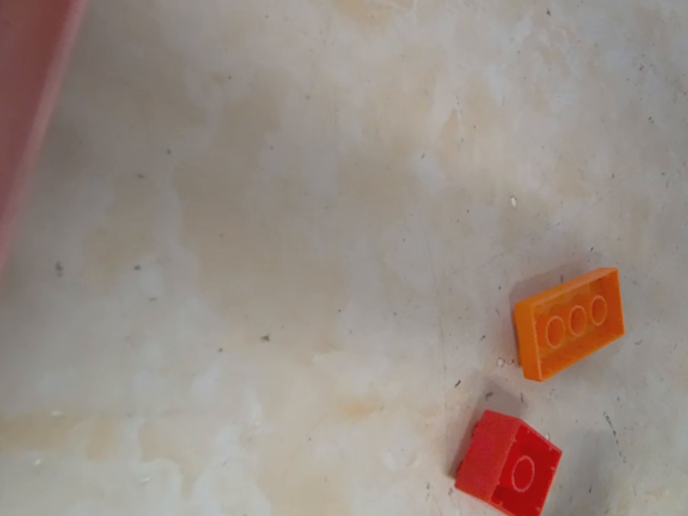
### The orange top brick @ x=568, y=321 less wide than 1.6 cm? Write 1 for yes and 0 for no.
0

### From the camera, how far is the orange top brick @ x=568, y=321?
The depth is 9.8 in.

